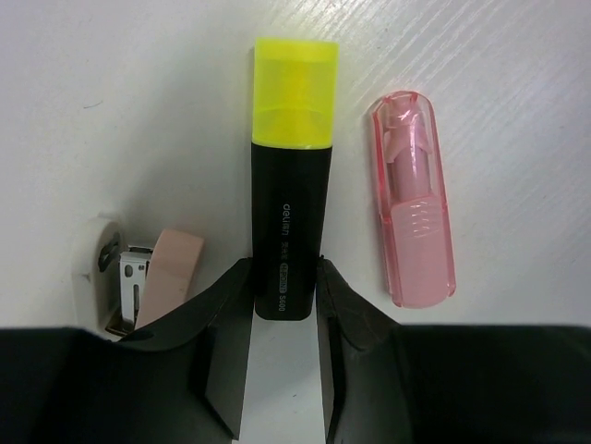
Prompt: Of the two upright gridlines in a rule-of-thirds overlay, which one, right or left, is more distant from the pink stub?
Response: left

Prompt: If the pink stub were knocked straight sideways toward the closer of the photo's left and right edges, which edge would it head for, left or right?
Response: right

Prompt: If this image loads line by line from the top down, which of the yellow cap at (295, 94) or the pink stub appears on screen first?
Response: the yellow cap

